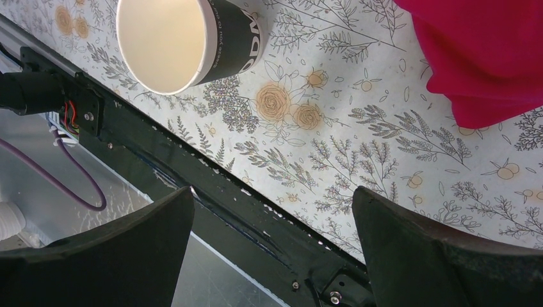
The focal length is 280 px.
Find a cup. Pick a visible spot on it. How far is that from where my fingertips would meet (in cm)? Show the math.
Where the fingertips would meet: pixel (272, 190), depth ≈ 14.9 cm
Cup: pixel (189, 39), depth ≈ 19.8 cm
Forward = object depth − fingertip depth = 19.8 − 14.9 = 4.9 cm
Right of the fingertips ≈ -6.0 cm
Down from the fingertips ≈ -10.2 cm
Straight-line distance = √(forward² + right² + down²) = √(4.9² + (-6.0)² + (-10.2)²) = 12.8 cm
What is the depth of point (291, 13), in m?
0.262
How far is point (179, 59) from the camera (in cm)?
20.8
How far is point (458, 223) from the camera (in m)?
0.252
